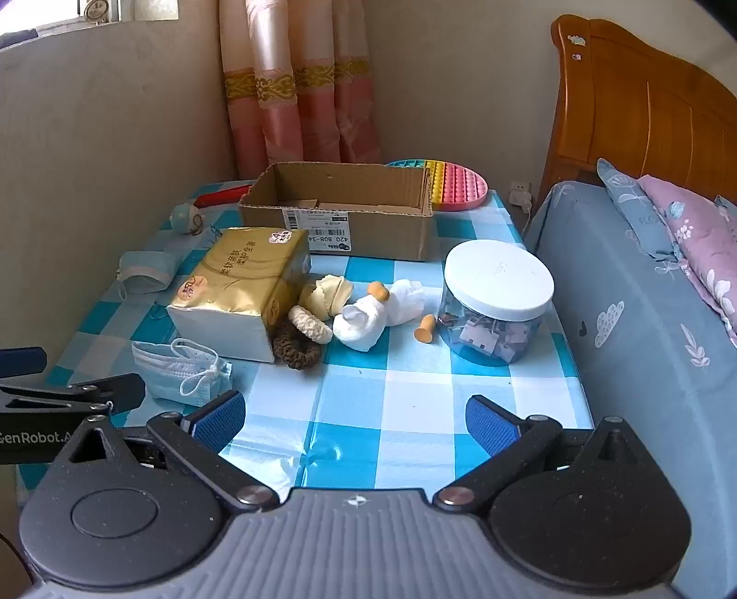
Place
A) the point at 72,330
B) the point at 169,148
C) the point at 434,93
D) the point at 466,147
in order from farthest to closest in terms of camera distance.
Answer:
the point at 466,147, the point at 434,93, the point at 169,148, the point at 72,330

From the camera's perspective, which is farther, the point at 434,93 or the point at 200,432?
the point at 434,93

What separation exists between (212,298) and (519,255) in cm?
27.3

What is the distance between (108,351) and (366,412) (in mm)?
288

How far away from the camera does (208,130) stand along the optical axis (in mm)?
585

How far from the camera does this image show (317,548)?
0.141 ft

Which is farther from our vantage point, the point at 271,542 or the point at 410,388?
the point at 410,388

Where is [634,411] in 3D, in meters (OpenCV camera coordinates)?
(0.543, 0.187, 0.489)

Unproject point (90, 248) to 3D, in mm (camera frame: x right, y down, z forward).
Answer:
(-353, -90, 346)

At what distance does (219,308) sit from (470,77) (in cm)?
115.3

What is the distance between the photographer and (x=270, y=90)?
51.8cm

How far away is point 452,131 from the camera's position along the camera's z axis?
107.0 centimetres

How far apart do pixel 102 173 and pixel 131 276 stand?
0.16 m

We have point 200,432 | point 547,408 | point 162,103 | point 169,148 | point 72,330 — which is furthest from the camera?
point 169,148

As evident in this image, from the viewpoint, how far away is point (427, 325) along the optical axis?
309 mm

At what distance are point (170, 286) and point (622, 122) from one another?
132.4 centimetres

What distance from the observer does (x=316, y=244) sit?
0.40m

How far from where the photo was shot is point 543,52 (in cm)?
78.1

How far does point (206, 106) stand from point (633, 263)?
99.5 centimetres

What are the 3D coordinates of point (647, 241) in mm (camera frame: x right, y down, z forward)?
(756, -196, 638)

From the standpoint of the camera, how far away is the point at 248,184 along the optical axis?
58.6 centimetres

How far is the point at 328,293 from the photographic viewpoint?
1.007 ft

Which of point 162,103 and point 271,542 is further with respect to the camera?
point 162,103
